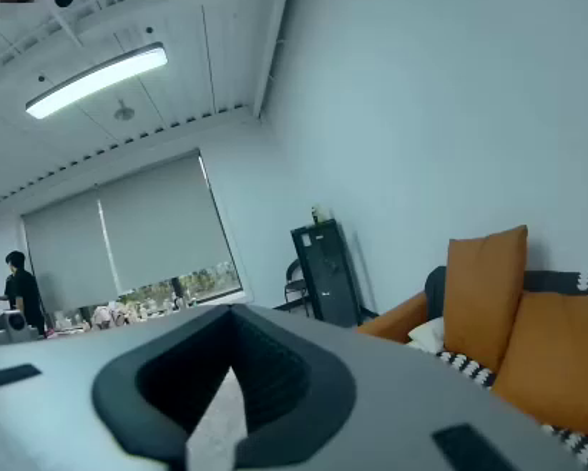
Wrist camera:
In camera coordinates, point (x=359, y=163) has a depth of one hundred fifty-four centimetres.
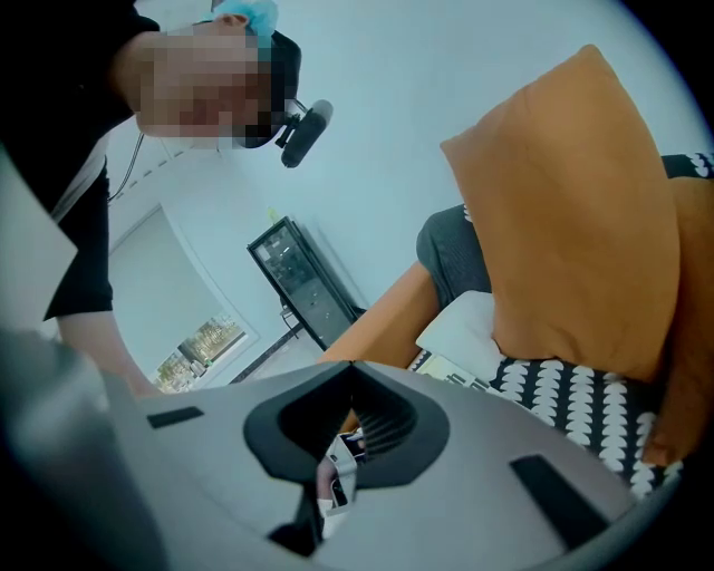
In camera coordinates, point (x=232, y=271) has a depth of one hundred seventy-three centimetres.
